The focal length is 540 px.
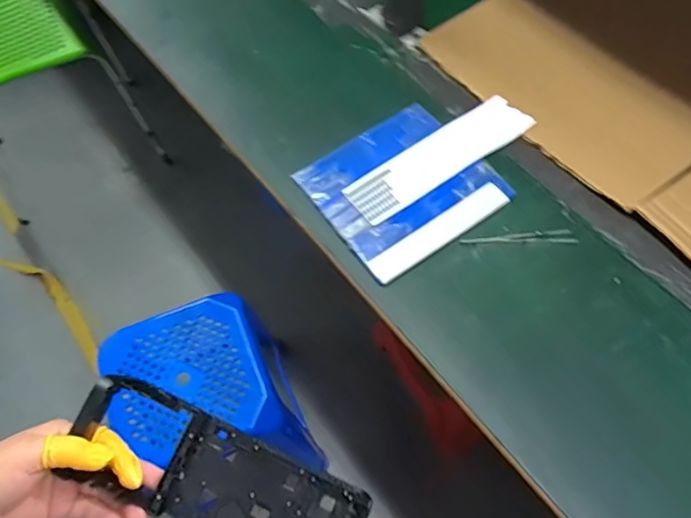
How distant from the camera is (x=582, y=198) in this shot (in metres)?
0.678

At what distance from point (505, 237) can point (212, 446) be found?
41.8 centimetres

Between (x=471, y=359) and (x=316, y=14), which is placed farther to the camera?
(x=316, y=14)

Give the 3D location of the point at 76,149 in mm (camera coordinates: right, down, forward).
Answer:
(-880, -358, 1736)

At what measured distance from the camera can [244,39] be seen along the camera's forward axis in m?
0.821

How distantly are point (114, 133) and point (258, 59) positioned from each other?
106.0 centimetres

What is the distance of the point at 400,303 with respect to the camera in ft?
2.074

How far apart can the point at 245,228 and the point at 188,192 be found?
21.2cm

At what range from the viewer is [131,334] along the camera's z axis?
93.4 cm

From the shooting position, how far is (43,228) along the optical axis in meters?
1.750

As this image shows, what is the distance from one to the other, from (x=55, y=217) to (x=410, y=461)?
4.500ft

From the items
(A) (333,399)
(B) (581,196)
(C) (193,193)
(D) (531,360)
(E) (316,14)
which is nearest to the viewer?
(D) (531,360)

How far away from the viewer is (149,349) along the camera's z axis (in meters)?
0.930

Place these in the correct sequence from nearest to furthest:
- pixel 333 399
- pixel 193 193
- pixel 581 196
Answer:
1. pixel 581 196
2. pixel 333 399
3. pixel 193 193

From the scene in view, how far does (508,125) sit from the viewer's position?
0.728 metres

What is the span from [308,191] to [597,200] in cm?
35.8

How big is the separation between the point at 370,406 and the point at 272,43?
0.901 m

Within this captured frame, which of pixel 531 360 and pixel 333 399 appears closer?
pixel 531 360

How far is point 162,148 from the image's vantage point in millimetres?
1590

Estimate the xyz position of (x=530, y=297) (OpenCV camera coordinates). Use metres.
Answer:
(0.211, 0.044, 0.622)

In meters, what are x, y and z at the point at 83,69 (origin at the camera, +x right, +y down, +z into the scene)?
(-0.757, -0.547, 1.533)

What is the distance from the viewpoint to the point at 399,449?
1252 mm

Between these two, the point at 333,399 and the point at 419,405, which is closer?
the point at 419,405
